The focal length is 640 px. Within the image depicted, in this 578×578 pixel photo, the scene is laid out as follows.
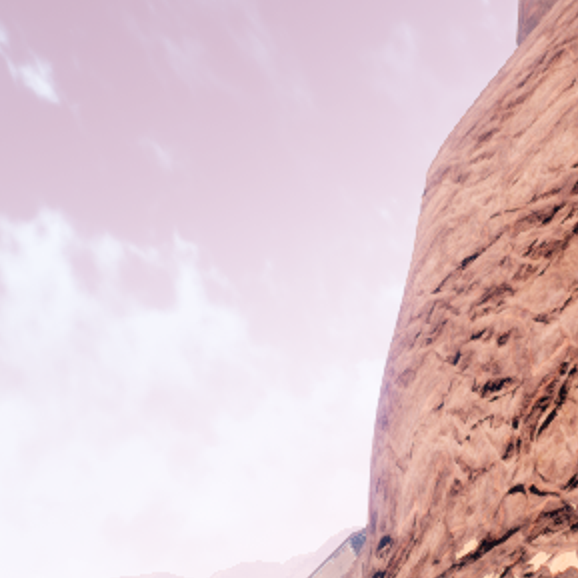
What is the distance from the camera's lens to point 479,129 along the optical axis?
39.4 ft

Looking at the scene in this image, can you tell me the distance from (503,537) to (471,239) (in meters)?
5.24

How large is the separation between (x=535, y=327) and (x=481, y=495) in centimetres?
182

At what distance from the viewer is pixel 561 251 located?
680 centimetres

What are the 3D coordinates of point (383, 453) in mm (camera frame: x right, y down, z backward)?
(1434, 2405, -9192)

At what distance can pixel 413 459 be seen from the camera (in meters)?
7.95

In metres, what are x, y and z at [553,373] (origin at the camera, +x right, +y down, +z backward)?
(2.51, 0.80, -5.65)

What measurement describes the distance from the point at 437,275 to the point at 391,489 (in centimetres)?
345

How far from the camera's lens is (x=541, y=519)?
15.5ft

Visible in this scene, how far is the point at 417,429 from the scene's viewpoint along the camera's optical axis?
26.3ft

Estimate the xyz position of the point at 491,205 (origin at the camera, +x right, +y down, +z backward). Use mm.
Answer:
(3128, -1281, -9382)

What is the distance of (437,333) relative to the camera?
883 centimetres

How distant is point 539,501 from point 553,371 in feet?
4.23

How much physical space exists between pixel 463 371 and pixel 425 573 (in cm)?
234

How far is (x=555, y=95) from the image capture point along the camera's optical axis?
9.43 meters

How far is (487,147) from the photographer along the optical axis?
10956mm

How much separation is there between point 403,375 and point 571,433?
14.4ft

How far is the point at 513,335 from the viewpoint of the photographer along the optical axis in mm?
6729
